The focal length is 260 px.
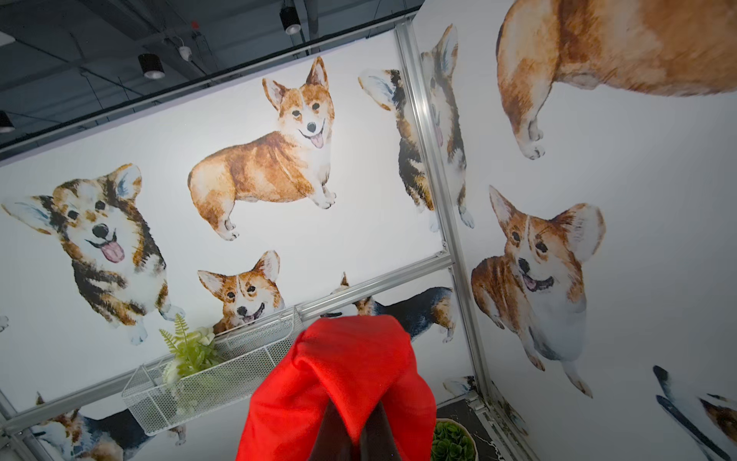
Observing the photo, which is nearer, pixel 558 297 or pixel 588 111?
pixel 588 111

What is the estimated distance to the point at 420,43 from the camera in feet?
1.676

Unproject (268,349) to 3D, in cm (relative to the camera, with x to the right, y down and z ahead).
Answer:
(-20.4, 24.5, 58.7)

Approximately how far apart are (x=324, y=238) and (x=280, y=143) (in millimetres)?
227

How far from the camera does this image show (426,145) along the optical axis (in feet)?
1.910

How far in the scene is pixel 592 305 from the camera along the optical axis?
0.317m

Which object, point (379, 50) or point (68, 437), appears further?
point (68, 437)

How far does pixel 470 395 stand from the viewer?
30.03 inches

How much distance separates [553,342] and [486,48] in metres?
0.422

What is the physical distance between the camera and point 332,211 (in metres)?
0.620

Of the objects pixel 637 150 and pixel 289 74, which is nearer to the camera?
pixel 637 150

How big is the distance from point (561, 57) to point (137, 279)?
2.834 ft

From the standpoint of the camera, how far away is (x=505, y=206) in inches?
16.41

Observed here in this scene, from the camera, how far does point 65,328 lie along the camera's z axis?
2.076 feet

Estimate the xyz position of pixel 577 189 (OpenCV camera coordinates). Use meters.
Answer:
(0.246, -0.046, 0.288)

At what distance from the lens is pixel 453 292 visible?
2.332ft

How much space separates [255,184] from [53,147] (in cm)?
42.4
